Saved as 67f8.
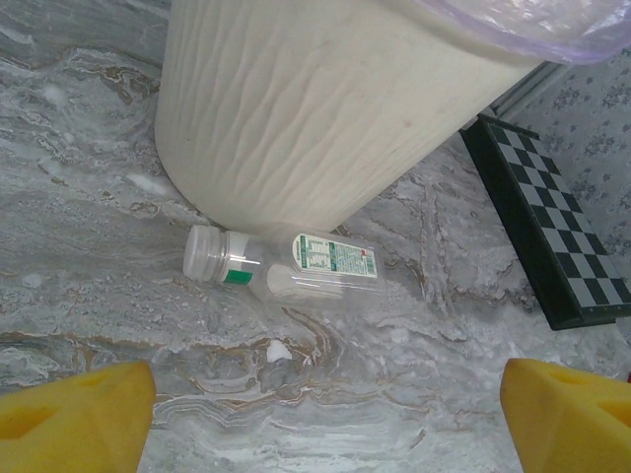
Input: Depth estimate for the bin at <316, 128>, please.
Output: 230 mm.
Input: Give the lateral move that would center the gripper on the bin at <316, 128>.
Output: Left: 6 mm.
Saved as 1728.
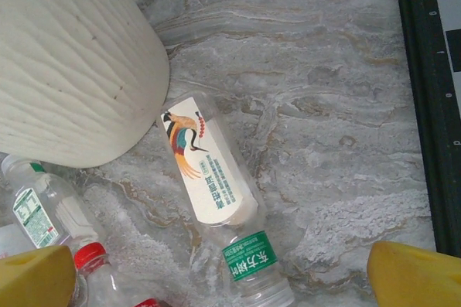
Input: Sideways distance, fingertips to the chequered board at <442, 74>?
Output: Right: 181 mm.
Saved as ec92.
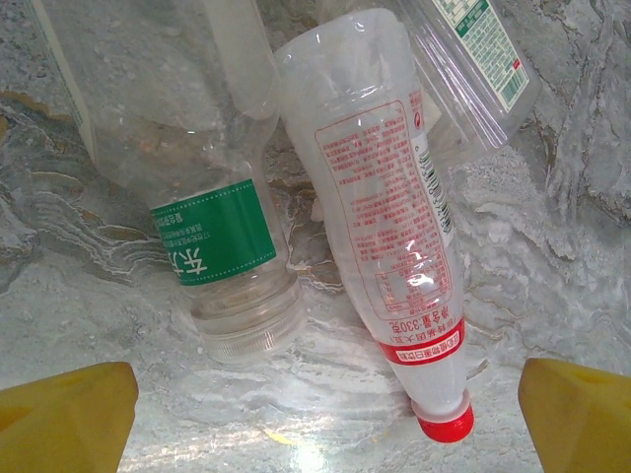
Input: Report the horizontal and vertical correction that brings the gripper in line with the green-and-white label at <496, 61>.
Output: Right: 74 mm, then up: 69 mm.
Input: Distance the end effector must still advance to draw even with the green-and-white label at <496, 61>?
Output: 116 mm.
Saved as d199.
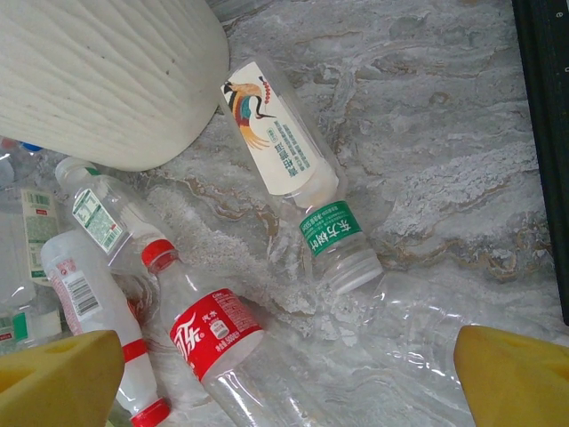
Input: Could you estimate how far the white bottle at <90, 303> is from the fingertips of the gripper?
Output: 295 mm.
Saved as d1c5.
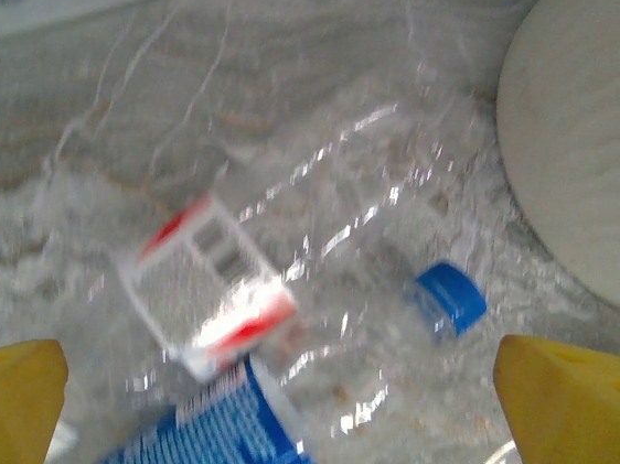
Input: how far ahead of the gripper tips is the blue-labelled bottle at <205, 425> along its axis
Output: 41 mm.
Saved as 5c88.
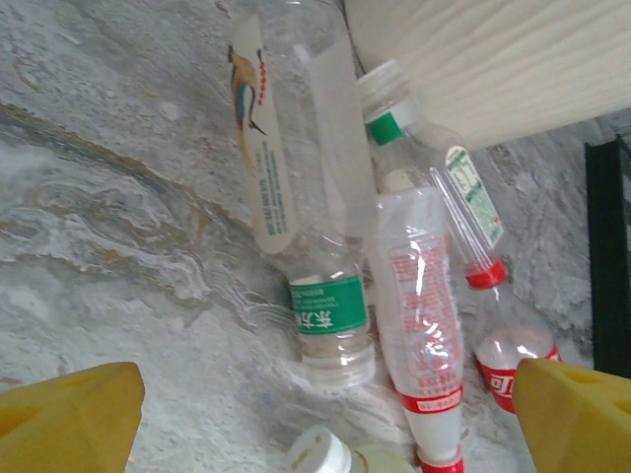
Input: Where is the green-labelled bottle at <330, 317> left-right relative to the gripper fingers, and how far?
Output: Right: 3 mm.
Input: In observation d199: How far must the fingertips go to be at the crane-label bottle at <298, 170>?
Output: 172 mm.
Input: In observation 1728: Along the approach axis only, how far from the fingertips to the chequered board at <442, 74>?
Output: 174 mm.
